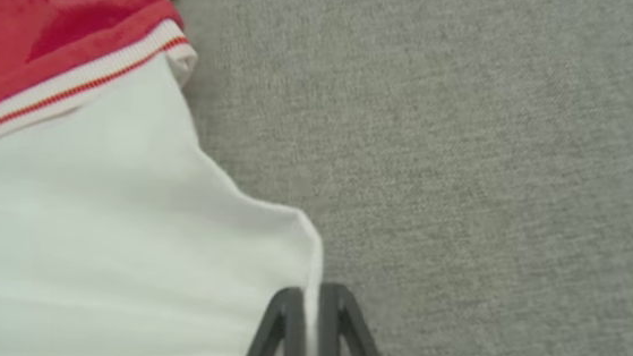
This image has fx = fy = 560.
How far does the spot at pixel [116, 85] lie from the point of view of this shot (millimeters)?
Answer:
153
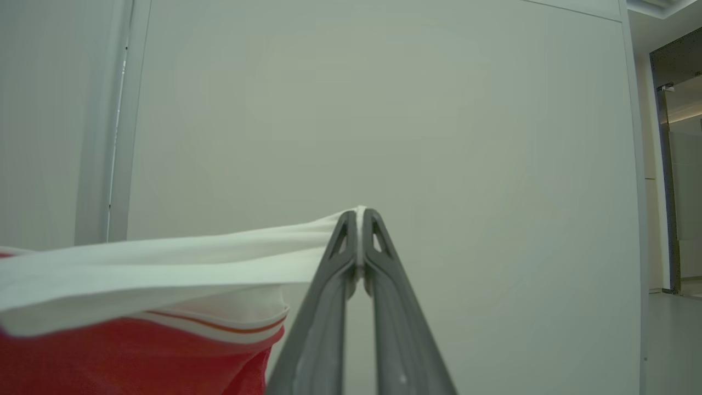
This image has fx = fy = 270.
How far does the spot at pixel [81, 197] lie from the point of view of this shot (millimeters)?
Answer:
415
